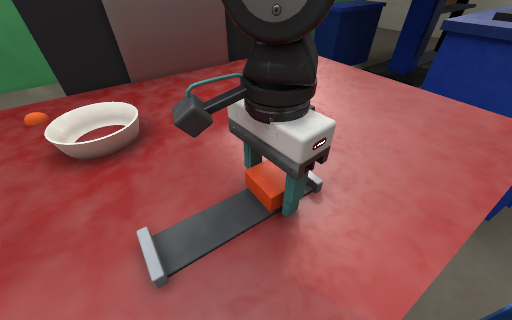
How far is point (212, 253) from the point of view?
9.77 inches

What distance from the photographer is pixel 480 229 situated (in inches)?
54.60

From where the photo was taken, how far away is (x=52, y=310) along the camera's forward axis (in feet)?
0.68

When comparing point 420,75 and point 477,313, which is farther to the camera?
point 420,75

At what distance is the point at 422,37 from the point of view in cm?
286.5

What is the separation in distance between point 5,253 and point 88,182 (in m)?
0.11

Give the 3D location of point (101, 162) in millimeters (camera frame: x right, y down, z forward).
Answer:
(-249, 4, 366)

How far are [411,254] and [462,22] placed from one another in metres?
1.28

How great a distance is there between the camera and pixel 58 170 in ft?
1.16

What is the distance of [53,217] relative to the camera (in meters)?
0.28

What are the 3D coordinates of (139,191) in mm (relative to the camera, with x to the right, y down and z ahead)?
(-163, 44, 318)

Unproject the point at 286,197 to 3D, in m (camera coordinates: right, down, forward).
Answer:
(0.035, 0.043, 0.261)

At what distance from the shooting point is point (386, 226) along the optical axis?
273 millimetres

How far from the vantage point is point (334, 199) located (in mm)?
305

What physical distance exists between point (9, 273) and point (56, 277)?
51 millimetres

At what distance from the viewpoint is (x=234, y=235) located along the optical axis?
261mm

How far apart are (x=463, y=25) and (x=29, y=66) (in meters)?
4.39

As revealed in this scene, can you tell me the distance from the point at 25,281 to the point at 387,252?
0.38m

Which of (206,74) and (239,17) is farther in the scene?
(206,74)

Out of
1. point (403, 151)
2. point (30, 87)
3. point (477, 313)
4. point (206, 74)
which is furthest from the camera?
point (30, 87)

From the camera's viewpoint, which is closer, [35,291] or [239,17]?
[239,17]

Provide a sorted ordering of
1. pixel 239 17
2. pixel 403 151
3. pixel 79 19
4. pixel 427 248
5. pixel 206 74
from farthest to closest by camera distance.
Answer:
pixel 206 74 → pixel 79 19 → pixel 403 151 → pixel 427 248 → pixel 239 17

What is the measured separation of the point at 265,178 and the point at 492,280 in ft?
5.25
